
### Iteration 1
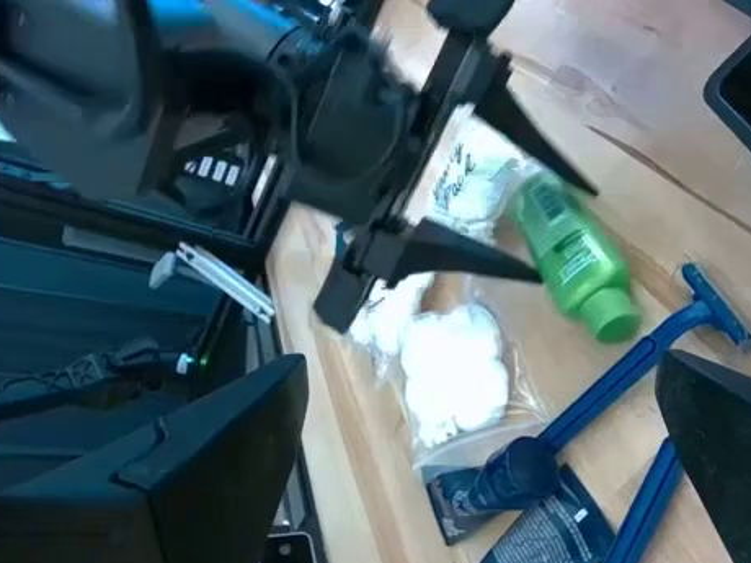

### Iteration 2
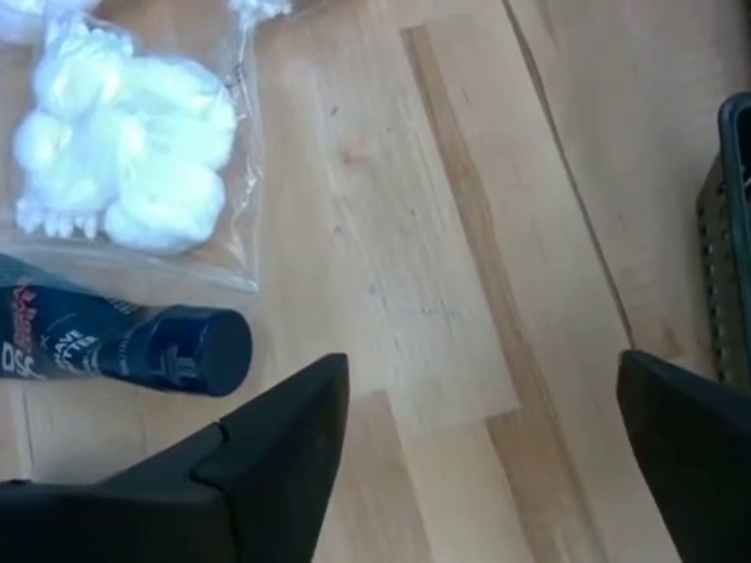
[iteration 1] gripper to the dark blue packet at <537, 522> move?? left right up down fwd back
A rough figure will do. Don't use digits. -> Right three centimetres, down thirteen centimetres and forward ten centimetres
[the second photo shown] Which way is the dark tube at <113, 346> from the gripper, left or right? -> Left
